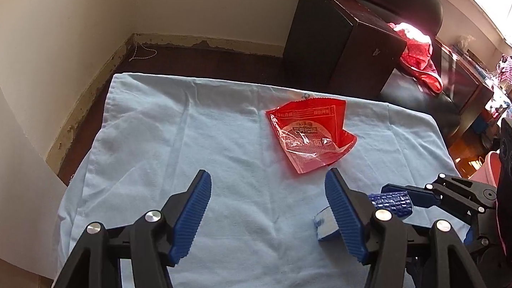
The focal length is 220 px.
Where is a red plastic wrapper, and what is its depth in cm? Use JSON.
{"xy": [314, 139], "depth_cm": 23.6}
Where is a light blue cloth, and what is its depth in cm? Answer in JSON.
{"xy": [256, 273], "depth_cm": 14.0}
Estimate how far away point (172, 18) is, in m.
1.10
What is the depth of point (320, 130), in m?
0.25
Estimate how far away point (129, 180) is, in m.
0.17
